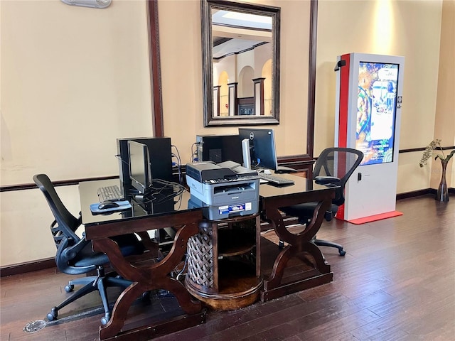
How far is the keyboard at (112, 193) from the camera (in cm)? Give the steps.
Endpoints: (97, 195), (122, 192)
Actual span ≈ 19.1 cm
Apparent span = √((122 - 97)² + (195 - 192)²) = 25 px
Focal length ≈ 340 px
Distance = focal length × actual span / apparent span = 340 × 19.1 / 25 = 259.8 cm
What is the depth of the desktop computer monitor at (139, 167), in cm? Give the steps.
Endpoints: (138, 141), (142, 193)
Actual span ≈ 38.6 cm
Apparent span = √((142 - 138)² + (193 - 141)²) = 52 px
Distance = focal length × actual span / apparent span = 340 × 38.6 / 52 = 252.4 cm
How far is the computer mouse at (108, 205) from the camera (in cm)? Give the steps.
Endpoints: (98, 207), (118, 204)
Actual span ≈ 13.1 cm
Apparent span = √((118 - 98)² + (207 - 204)²) = 20 px
Distance = focal length × actual span / apparent span = 340 × 13.1 / 20 = 222.7 cm
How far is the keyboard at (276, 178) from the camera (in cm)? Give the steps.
Endpoints: (258, 175), (294, 184)
Actual span ≈ 30.4 cm
Apparent span = √((294 - 258)² + (184 - 175)²) = 37 px
Distance = focal length × actual span / apparent span = 340 × 30.4 / 37 = 279.4 cm
